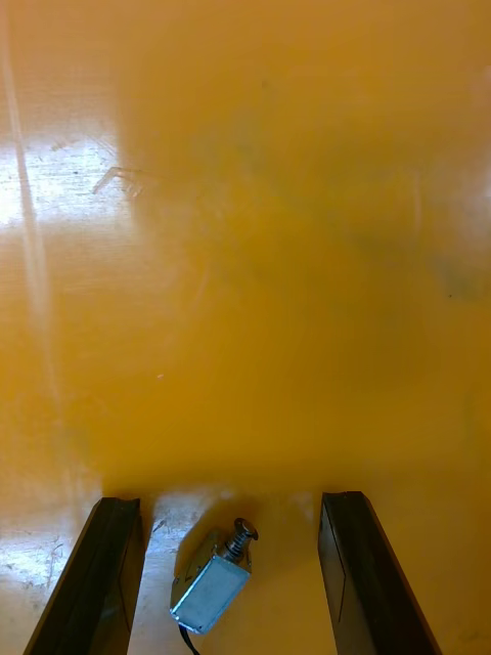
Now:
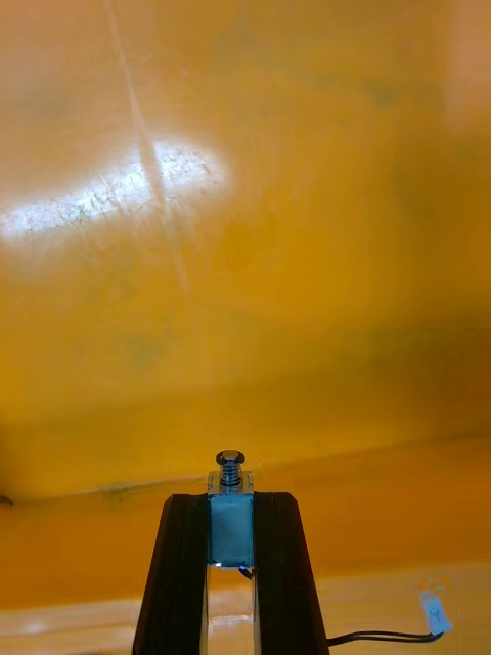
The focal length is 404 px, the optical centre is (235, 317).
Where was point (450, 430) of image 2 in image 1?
out of view
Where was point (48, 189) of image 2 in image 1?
out of view
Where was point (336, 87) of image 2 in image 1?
[404, 259]
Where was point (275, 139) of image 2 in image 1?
[287, 325]
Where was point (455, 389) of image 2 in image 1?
out of view
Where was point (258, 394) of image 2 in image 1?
out of view
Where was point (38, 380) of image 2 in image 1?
out of view
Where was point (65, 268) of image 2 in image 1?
out of view
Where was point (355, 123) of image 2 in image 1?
[425, 321]
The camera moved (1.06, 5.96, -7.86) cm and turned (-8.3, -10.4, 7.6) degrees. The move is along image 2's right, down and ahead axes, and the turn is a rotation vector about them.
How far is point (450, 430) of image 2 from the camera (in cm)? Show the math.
Same point in image 1: out of view, so can't triangulate
Depth by eye ≈ 20.5 cm
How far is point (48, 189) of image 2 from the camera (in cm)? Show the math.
Same point in image 1: out of view, so can't triangulate
Depth by eye ≈ 17.8 cm
